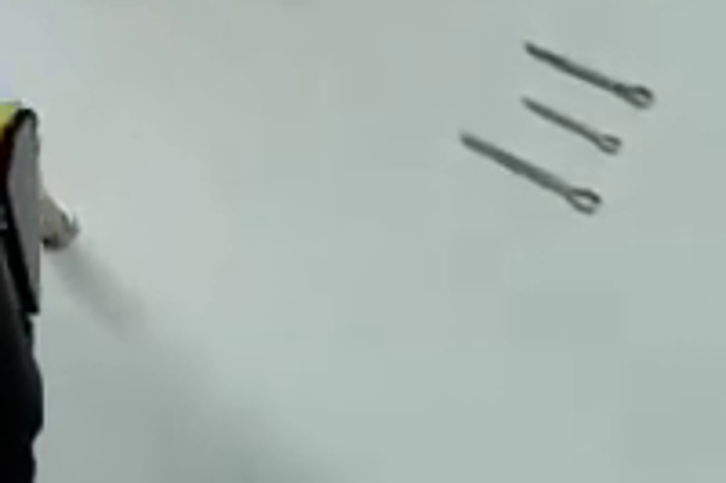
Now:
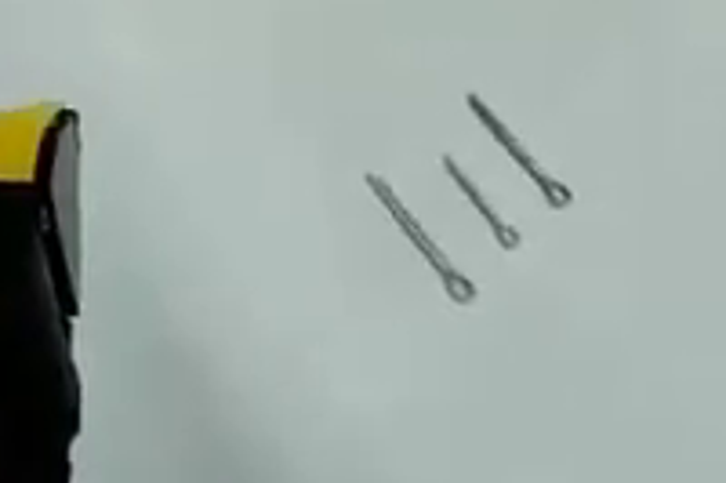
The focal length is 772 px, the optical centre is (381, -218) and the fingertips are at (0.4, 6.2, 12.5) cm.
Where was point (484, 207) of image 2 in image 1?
[577, 128]
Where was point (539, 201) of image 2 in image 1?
[625, 108]
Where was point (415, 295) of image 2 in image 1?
[539, 217]
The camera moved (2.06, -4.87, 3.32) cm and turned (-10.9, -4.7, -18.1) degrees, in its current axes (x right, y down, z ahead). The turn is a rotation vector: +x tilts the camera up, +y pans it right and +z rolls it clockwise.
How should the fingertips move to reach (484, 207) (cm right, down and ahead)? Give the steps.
Match in image 1: (577, 128)
Lens distortion: too large to triangulate
Estimated depth ≈ 22.3 cm
Right of the camera ≈ 3.4 cm
Down from the camera ≈ 13.9 cm
From the fingertips = (right, down, depth) - fingertips = (3.4, 13.9, 22.3) - (0.4, 6.2, 12.5) = (3.0, 7.7, 9.8) cm
Between the fingers? no
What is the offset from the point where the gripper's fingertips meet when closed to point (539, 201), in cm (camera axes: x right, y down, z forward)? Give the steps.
Match in image 1: (625, 108)
Lens distortion: too large to triangulate
Estimated depth ≈ 22.5 cm
Right of the camera ≈ 5.2 cm
Down from the camera ≈ 13.9 cm
From the fingertips = (right, down, depth) - fingertips = (5.2, 13.9, 22.5) - (0.4, 6.2, 12.5) = (4.8, 7.7, 10.0) cm
Between the fingers? no
